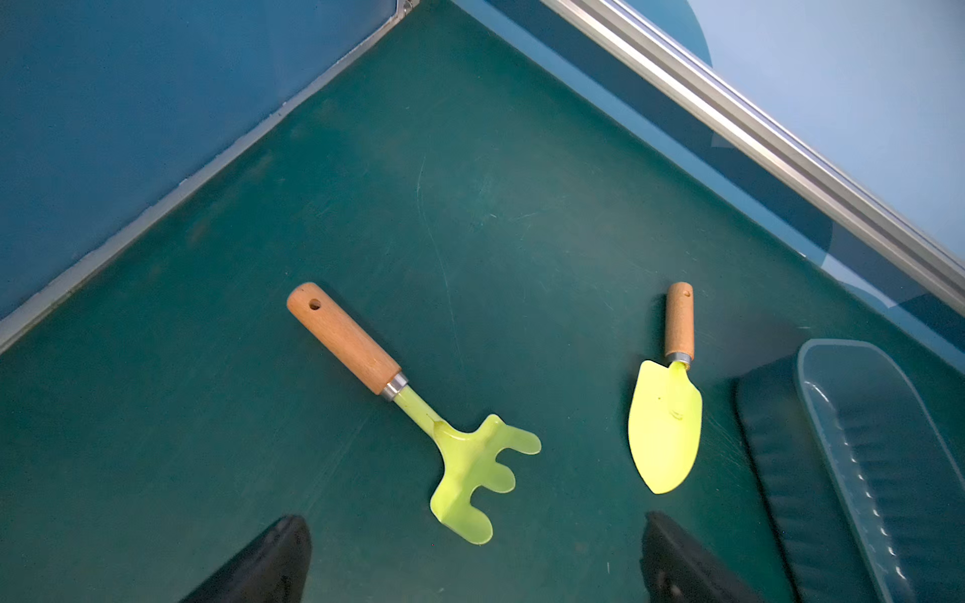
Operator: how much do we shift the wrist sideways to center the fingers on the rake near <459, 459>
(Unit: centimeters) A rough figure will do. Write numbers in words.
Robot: Left by one centimetre.
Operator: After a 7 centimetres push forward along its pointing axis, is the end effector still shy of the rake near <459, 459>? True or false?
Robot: True.
